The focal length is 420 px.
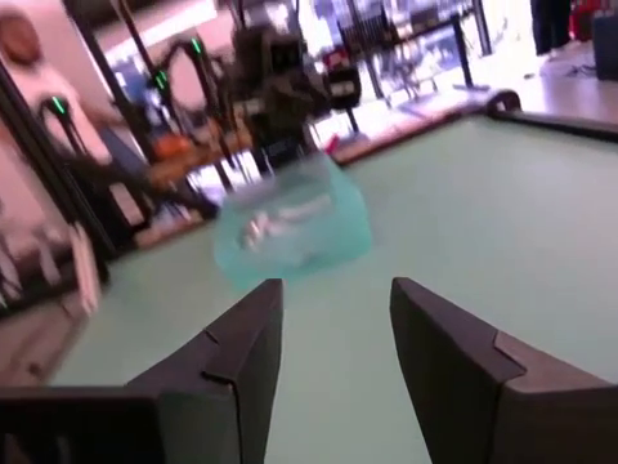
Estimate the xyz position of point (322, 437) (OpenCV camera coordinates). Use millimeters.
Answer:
(9, 138, 281)

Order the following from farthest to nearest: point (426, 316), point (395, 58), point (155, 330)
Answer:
point (395, 58) → point (155, 330) → point (426, 316)

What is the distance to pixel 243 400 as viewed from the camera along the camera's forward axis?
0.202 feet

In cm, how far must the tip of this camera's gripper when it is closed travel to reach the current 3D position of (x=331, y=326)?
28.2

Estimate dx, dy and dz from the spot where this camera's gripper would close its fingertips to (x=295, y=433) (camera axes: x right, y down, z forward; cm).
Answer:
(-2.0, 12.1, 18.2)

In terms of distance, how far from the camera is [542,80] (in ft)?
13.209

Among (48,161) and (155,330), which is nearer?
(155,330)

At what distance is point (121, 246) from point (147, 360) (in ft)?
1.251

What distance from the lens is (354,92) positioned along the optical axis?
0.556 meters

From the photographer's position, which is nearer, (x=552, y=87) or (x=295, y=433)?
(x=295, y=433)

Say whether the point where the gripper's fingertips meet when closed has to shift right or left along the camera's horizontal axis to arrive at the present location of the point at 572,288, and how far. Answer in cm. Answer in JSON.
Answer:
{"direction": "right", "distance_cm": 19.1}

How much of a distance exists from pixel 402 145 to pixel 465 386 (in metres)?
0.769

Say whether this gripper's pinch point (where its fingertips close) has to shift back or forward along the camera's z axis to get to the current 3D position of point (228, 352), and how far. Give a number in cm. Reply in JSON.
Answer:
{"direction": "back", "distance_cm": 4.2}

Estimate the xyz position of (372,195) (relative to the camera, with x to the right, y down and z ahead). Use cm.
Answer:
(9.5, -5.5, 62.6)

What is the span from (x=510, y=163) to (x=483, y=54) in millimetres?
4691

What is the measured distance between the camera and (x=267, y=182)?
0.687 meters

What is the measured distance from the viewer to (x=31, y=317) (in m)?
0.700

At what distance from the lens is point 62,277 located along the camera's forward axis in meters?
0.767

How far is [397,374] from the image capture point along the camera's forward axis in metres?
0.306

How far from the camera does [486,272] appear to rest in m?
0.372

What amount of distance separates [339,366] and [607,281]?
0.212 metres

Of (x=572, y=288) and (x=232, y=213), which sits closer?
(x=572, y=288)

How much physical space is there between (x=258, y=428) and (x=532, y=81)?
4.831 m

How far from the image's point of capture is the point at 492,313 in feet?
1.069

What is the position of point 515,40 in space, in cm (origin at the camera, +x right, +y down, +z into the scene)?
(223.0, -206.3, 450.0)

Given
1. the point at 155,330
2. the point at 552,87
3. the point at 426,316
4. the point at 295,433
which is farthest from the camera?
the point at 552,87

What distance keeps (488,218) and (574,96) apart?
11.876 ft
